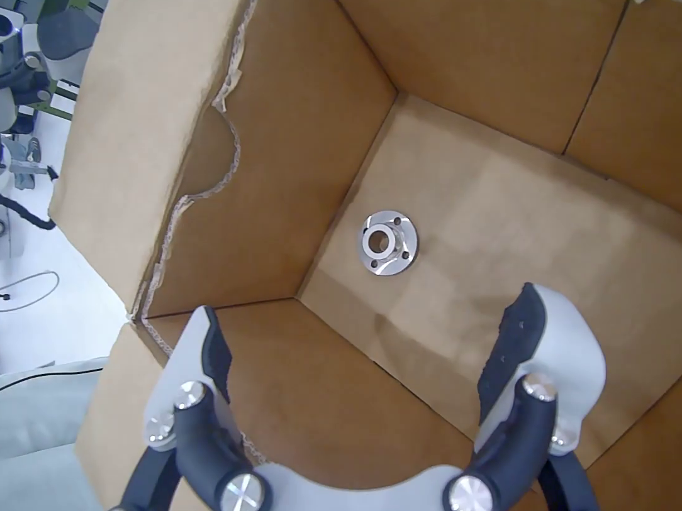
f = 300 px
Does the flange measure less than 8.2 centimetres from side to side? Reply YES or NO.
Answer:
YES.
Which is nearest the camera out of the flange and the box?
Answer:
The box.
